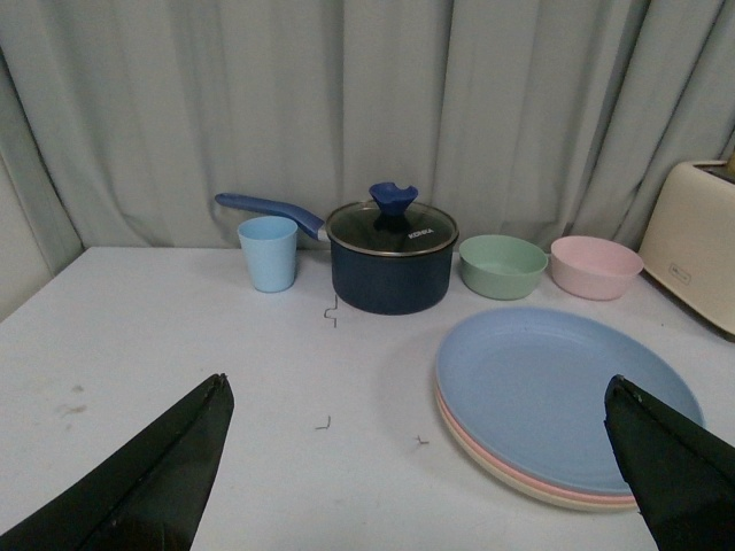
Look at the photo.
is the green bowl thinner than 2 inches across No.
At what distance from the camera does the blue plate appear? 18 inches.
